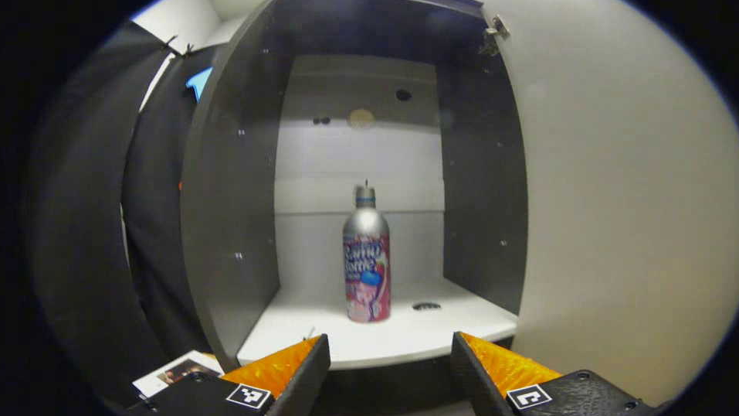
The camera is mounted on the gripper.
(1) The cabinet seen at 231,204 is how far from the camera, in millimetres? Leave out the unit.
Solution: 251
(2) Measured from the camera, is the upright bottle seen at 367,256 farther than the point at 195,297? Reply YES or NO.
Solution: YES
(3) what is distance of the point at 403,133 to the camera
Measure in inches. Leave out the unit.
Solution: 19.7
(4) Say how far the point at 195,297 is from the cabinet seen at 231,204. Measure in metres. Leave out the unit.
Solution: 0.127
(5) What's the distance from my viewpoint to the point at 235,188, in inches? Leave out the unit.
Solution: 10.5
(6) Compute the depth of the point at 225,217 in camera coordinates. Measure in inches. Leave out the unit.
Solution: 9.2
